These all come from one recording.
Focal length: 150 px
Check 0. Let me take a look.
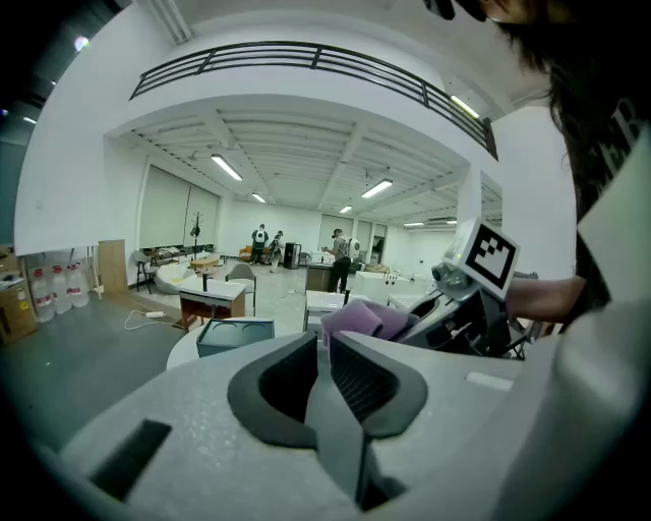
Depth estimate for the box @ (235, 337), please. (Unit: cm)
42 centimetres from the camera.
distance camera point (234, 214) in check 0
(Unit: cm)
Close to 481 centimetres.
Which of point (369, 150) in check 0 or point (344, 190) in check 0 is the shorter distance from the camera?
That would be point (369, 150) in check 0.
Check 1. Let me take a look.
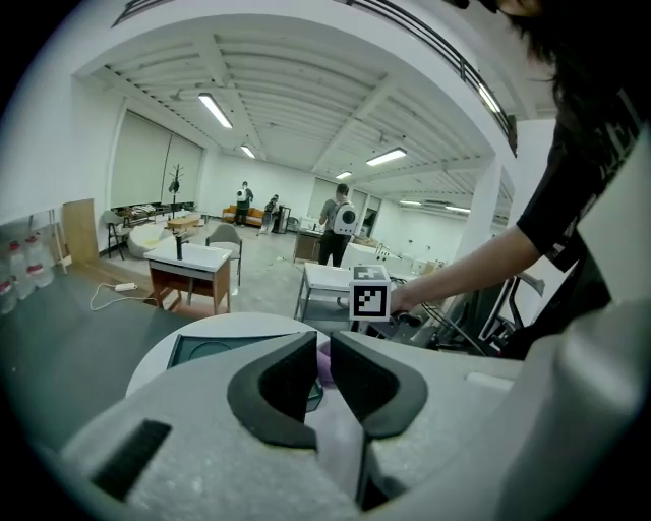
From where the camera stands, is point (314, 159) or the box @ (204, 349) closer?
The box @ (204, 349) is in front.
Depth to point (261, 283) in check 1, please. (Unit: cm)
Maybe 228 centimetres.
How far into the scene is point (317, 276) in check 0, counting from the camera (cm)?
368 centimetres.
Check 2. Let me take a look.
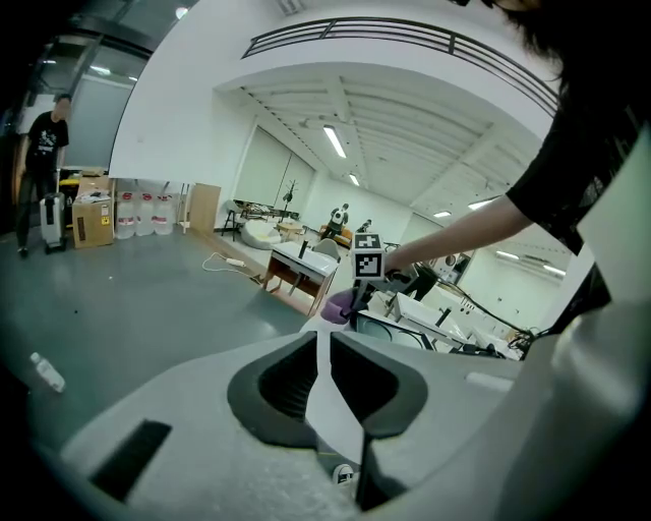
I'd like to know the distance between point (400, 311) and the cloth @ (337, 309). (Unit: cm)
My estimate is 102 centimetres.
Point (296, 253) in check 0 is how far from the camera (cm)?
I'd estimate 524 centimetres.
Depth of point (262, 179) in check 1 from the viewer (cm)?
458 centimetres, roughly.
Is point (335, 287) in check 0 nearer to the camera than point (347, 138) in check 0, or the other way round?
Point (347, 138) in check 0 sits closer.
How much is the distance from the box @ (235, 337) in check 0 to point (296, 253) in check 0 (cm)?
Approximately 489 centimetres.
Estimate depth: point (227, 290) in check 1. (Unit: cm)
129 centimetres.
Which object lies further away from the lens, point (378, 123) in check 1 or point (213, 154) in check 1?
The farther one is point (213, 154) in check 1.
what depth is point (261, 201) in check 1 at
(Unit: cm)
Maybe 481 centimetres.
